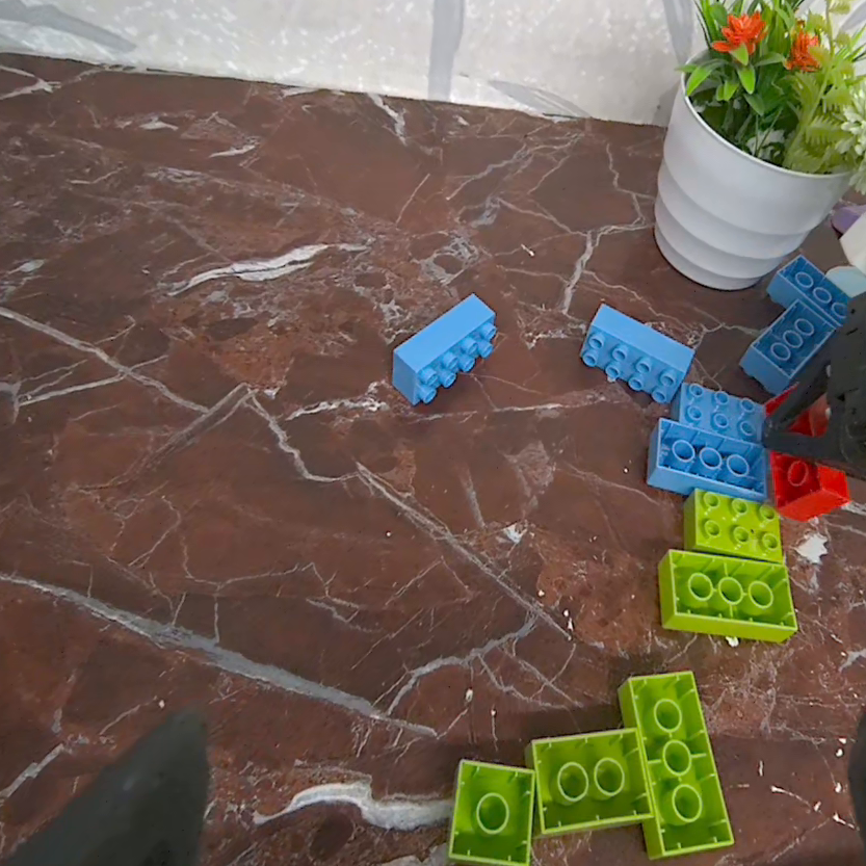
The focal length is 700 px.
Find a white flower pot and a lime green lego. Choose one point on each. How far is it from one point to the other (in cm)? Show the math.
White flower pot: at (742, 211), depth ≈ 43.8 cm
Lime green lego: at (729, 527), depth ≈ 37.9 cm
Offset in the image plane ≈ 17.3 cm
Depth offset = 43.8 - 37.9 = 5.9 cm
Straight-line distance = sqrt(offset in the image plane^2 + depth offset^2) = sqrt(17.3^2 + 5.9^2) = 18.3 cm
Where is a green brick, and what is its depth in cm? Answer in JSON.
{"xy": [687, 827], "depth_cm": 29.7}
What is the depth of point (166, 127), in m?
0.51
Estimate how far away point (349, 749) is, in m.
0.30
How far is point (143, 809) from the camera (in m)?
0.08
